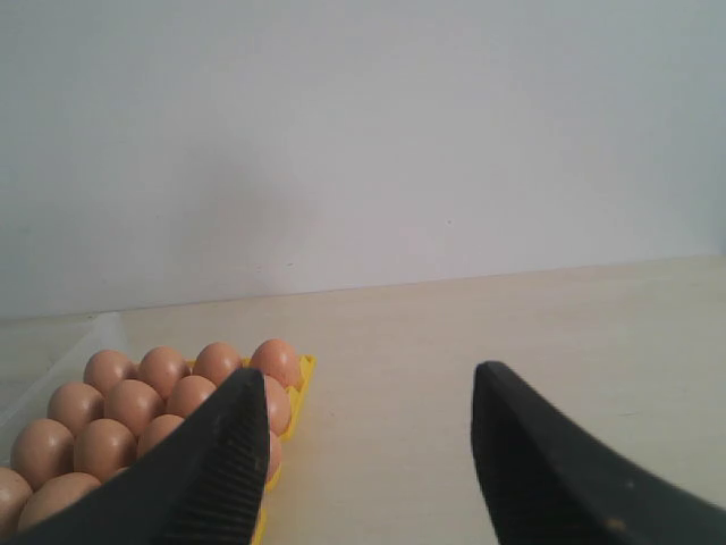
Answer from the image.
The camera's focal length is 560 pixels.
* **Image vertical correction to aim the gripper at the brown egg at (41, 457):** down
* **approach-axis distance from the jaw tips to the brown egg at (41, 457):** 206 millimetres
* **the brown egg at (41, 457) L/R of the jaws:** left
